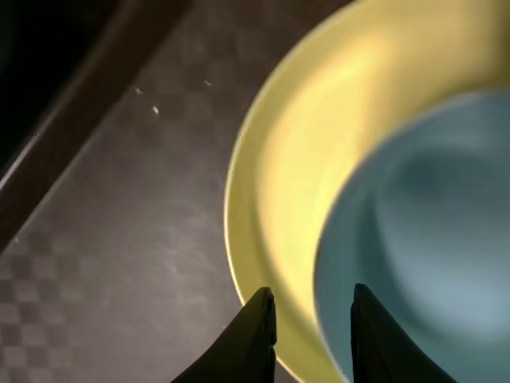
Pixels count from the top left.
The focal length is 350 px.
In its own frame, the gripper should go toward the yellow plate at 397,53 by four centimetres right and six centimetres up.
